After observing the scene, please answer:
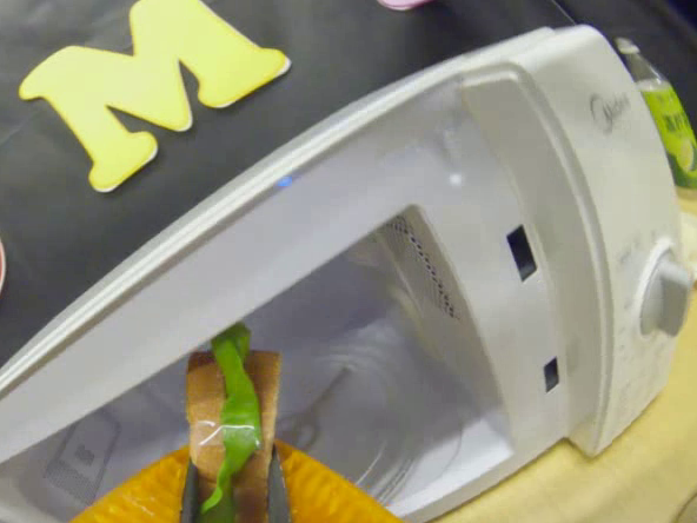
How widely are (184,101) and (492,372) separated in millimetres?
493

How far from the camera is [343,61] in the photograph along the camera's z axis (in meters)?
0.482

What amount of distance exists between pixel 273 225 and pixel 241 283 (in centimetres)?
2.2

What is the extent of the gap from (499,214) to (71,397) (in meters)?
0.172

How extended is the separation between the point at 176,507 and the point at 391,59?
2.000 feet

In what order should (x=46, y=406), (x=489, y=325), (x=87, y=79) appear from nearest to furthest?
(x=46, y=406) < (x=489, y=325) < (x=87, y=79)

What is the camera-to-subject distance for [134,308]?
0.101 m

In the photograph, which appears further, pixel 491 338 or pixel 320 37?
pixel 320 37

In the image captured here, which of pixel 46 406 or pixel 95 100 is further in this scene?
pixel 95 100

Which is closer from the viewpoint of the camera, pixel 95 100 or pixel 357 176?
pixel 357 176

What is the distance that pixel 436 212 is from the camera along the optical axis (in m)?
0.124

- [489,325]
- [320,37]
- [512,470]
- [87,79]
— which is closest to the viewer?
[489,325]

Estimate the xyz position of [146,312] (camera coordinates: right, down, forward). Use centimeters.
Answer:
(-6.1, 1.8, 10.3)

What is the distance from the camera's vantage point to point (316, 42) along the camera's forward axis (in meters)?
0.468

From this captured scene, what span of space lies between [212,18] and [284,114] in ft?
0.686

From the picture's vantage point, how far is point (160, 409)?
344mm

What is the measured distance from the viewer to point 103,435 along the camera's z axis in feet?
0.850

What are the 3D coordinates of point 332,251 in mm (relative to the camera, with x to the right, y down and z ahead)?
(-5, -3, 117)

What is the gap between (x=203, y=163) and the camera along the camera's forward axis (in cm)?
46.0

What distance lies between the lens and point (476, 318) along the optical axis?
0.144m

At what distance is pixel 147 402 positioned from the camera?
342 mm

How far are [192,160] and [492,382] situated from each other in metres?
0.452

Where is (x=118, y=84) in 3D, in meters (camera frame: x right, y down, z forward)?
(-0.288, -0.296, 0.401)
